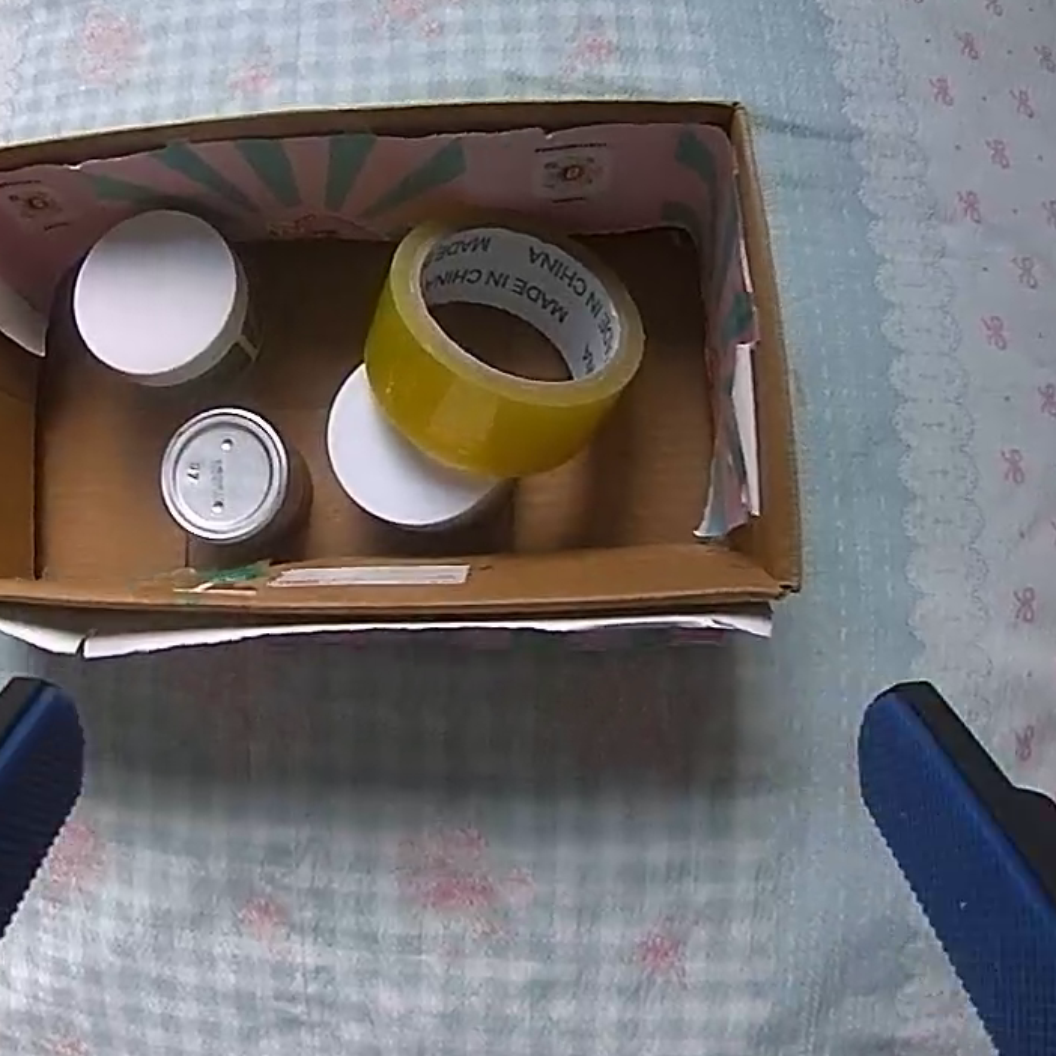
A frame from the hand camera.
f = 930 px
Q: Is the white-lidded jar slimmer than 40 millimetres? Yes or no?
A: no
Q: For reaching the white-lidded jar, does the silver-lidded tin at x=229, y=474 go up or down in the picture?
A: up
